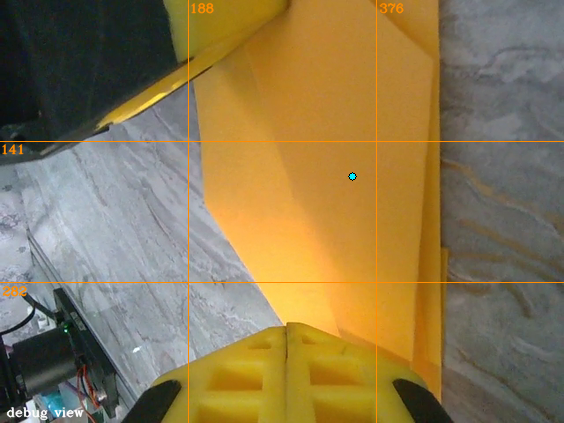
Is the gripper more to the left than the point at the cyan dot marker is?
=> yes
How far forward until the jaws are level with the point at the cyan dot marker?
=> 16 mm from the fingertips.
